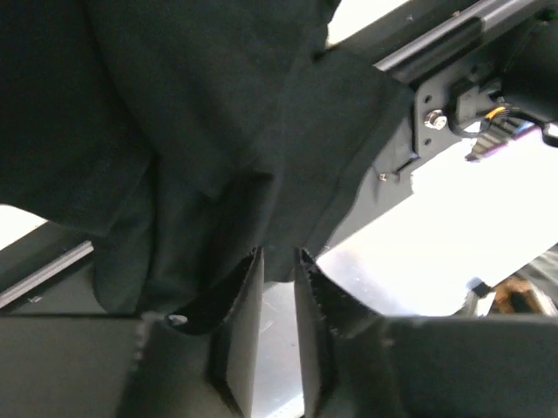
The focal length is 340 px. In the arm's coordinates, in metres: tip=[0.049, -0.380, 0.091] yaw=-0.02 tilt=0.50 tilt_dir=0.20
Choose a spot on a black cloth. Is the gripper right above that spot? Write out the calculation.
Black cloth: at (111, 113)
Going straight down, the gripper lands at: (225, 176)
Gap right in the image ≈ -0.045 m
Gap up in the image ≈ 0.042 m
Image right, in the arm's axes = (cos(yaw), sin(yaw)) = (cos(-0.02), sin(-0.02)) = (1.000, -0.020)
Image up, in the arm's axes = (-sin(yaw), cos(yaw)) = (0.020, 1.000)
Move = gap right × image right + gap up × image up = -0.045 × (1.000, -0.020) + 0.042 × (0.020, 1.000) = (-0.044, 0.043) m
New position = tip + move = (0.049, -0.380) + (-0.044, 0.043) = (0.005, -0.337) m
Distance to move = √((-0.044)² + 0.043²) = 0.062 m
Lined up (within 0.02 m)? 0.062 ≥ 0.02, so no
